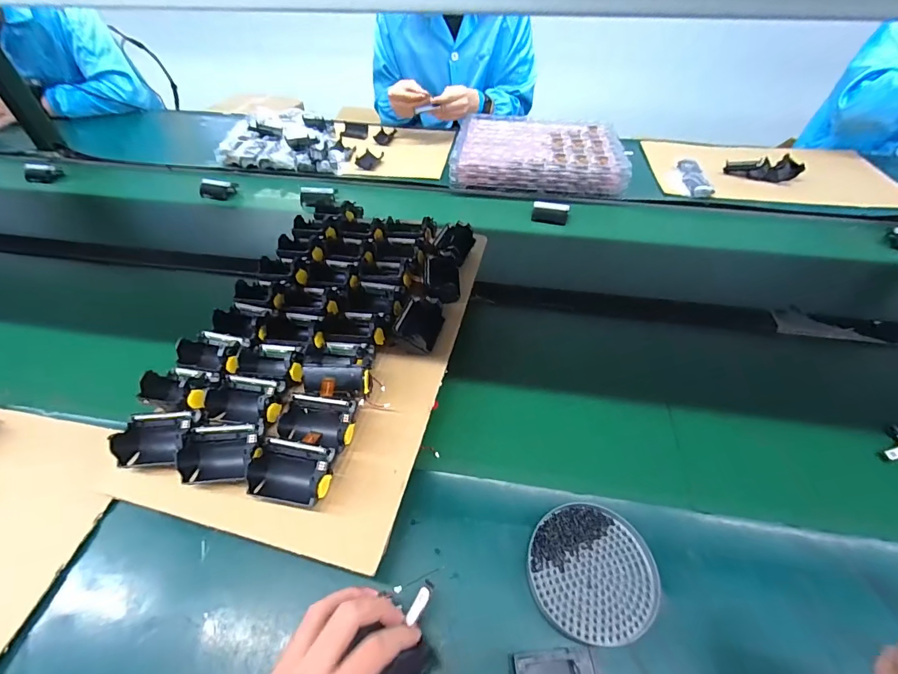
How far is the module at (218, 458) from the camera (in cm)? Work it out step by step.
Edge pixels: (177, 454), (253, 454)
Real size ≈ 7.4 cm
Apparent size = 253 - 177 = 76 px
Focal length ≈ 410 px
Distance from the camera = focal length * real size / apparent size = 410 * 7.4 / 76 = 39.9 cm
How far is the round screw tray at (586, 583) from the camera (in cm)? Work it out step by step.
Edge pixels: (593, 504), (593, 646)
Real size ≈ 13.4 cm
Apparent size = 646 - 504 = 142 px
Distance from the camera = focal length * real size / apparent size = 410 * 13.4 / 142 = 38.7 cm
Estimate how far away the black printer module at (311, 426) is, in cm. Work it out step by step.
Edge pixels: (280, 416), (353, 434)
Real size ≈ 7.8 cm
Apparent size = sqrt((353 - 280)^2 + (434 - 416)^2) = 75 px
Distance from the camera = focal length * real size / apparent size = 410 * 7.8 / 75 = 42.6 cm
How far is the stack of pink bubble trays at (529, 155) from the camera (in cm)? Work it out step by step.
Edge pixels: (452, 150), (631, 163)
Real size ≈ 41.4 cm
Apparent size = sqrt((631 - 452)^2 + (163 - 150)^2) = 179 px
Distance from the camera = focal length * real size / apparent size = 410 * 41.4 / 179 = 94.8 cm
